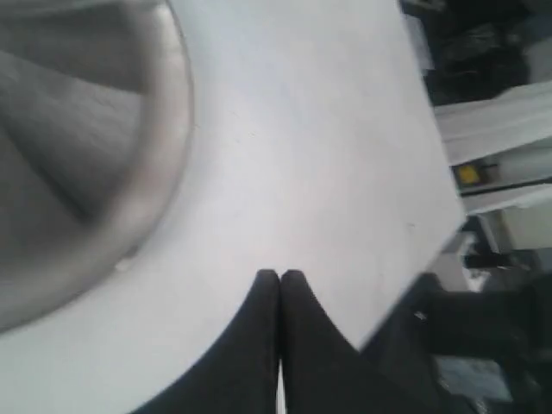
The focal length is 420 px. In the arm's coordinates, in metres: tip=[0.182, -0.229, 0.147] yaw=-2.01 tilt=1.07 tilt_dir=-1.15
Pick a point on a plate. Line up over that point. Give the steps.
Plate: pixel (129, 207)
Spot straight below the gripper: (66, 322)
Error right in the image: about 0.022 m
Error up in the image: about 0.060 m
Image right, in the arm's axes = (cos(yaw), sin(yaw)) = (cos(-2.01), sin(-2.01)) = (-0.425, -0.905)
Image up, in the arm's axes = (-sin(yaw), cos(yaw)) = (0.905, -0.425)
Move = error right * image right + error up * image up = 0.022 * (-0.425, -0.905) + 0.060 * (0.905, -0.425) = (0.045, -0.045) m
New position = tip + move = (0.182, -0.229) + (0.045, -0.045) = (0.227, -0.274) m
Length of the move = sqrt(0.045^2 + (-0.045)^2) = 0.064 m
Already lined up (within 0.02 m)? 0.064 >= 0.02, so no
